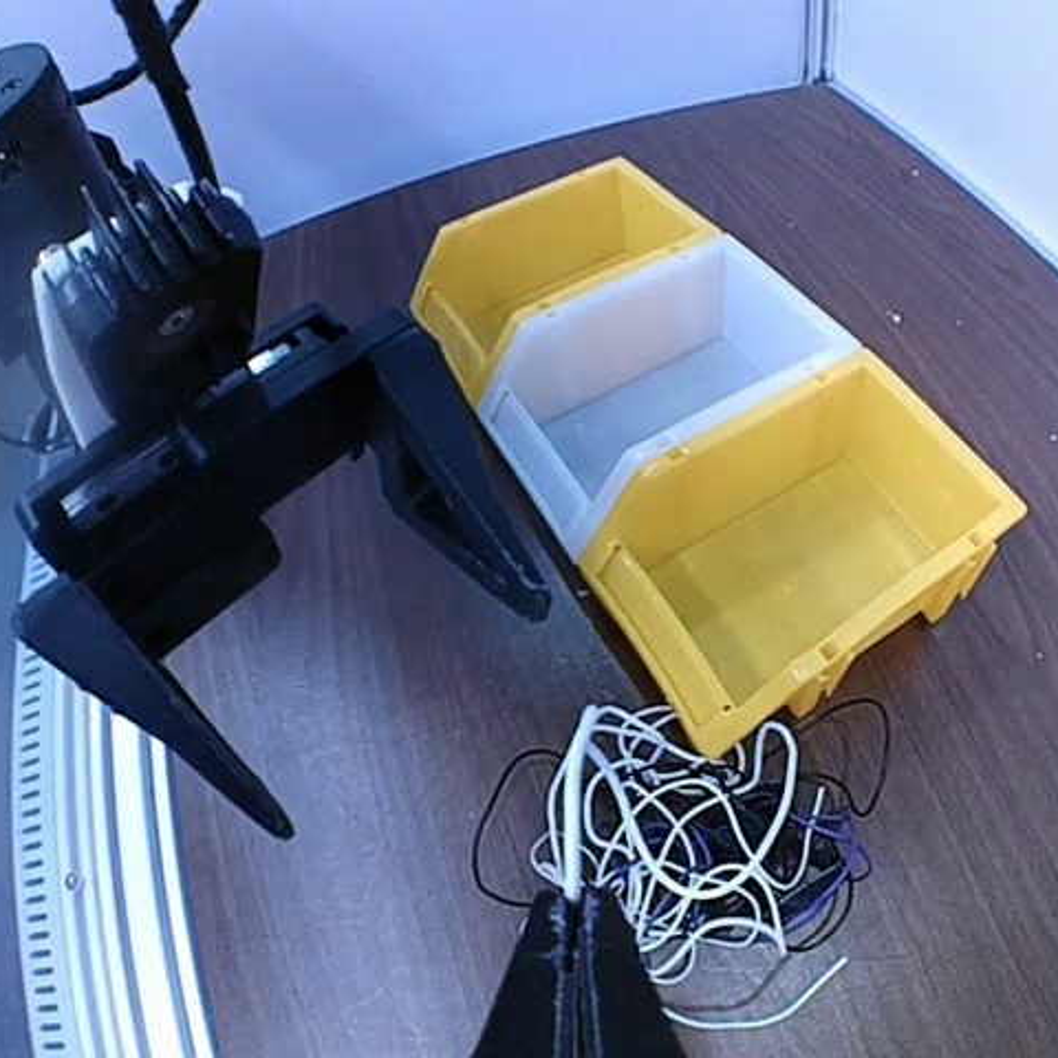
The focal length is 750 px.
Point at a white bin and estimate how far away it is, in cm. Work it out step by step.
Location: (618, 375)
Edge pixels: (513, 468), (775, 273)
Apparent size = √((775 − 513)² + (468 − 273)²) = 327 px
Physical size ≈ 18.4 cm
Depth = focal length × physical size / apparent size = 750 × 18.4 / 327 = 42.2 cm
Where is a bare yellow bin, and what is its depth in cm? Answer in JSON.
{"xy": [779, 541], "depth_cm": 39.0}
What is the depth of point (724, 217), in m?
0.558
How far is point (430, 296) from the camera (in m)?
0.477
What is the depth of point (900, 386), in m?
0.338
